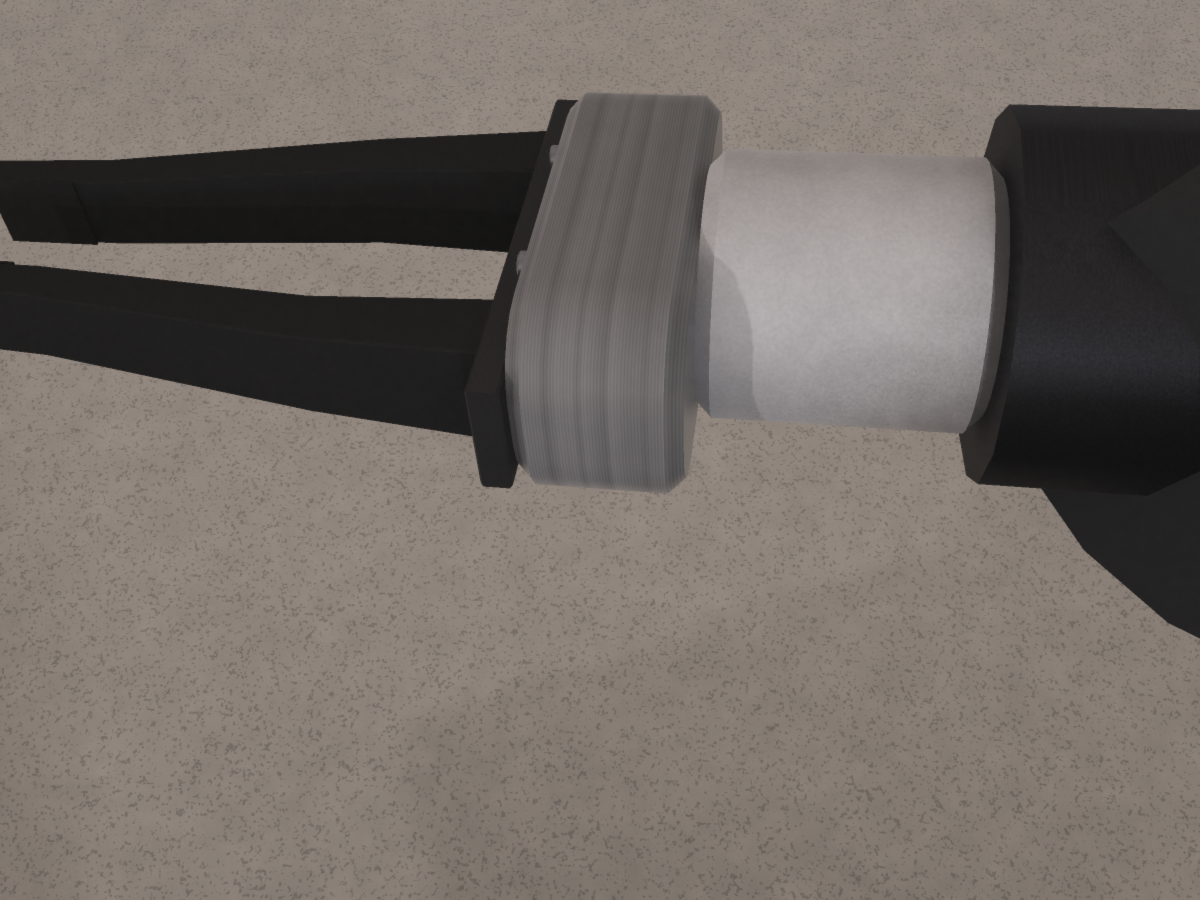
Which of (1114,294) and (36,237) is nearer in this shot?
(1114,294)

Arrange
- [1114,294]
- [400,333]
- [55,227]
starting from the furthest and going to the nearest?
1. [55,227]
2. [400,333]
3. [1114,294]

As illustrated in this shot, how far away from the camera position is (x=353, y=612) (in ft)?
5.083

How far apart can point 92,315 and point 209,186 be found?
43 mm

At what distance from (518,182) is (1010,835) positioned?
51.80 inches

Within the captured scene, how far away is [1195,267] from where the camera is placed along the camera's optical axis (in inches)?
7.68

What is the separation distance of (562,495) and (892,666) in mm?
464

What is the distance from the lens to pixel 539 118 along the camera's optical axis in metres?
2.052

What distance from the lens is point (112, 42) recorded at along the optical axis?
216.3cm

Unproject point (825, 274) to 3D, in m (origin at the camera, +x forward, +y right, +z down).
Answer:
(0.218, 0.039, -0.030)

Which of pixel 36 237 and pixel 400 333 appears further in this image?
pixel 36 237

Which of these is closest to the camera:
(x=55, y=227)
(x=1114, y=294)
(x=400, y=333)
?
(x=1114, y=294)

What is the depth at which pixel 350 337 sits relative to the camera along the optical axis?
0.742ft

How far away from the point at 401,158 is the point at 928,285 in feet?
0.375

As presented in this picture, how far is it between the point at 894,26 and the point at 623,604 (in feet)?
3.973

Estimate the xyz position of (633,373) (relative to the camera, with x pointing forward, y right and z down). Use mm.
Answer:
(209, 6, -13)

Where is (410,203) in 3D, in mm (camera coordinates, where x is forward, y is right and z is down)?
(269, -40, -52)

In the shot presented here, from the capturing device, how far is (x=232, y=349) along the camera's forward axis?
0.236 metres

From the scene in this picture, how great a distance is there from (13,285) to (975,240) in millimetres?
180

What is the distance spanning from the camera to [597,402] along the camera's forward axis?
21.2 cm

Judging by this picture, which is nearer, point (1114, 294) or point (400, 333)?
point (1114, 294)

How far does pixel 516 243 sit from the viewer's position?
0.240 metres

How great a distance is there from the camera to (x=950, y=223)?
21.7cm
